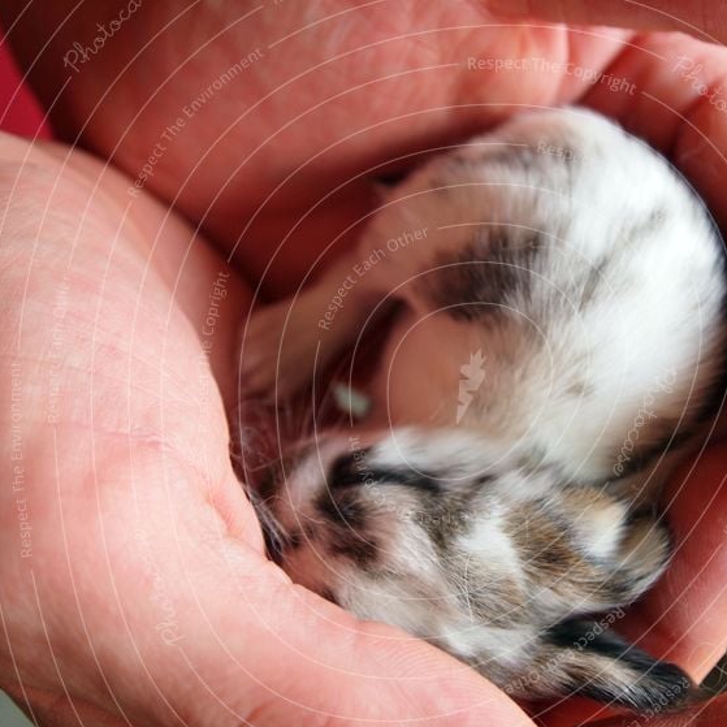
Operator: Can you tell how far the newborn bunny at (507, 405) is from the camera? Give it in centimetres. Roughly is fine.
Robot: about 21 cm
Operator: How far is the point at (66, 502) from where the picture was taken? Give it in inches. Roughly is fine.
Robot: about 7 in
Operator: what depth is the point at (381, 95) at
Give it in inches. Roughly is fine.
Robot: about 8 in
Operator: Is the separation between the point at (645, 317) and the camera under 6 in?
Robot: nope
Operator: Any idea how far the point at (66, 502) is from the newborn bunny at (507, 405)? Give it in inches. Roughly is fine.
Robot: about 3 in
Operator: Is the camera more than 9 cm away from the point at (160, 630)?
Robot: yep
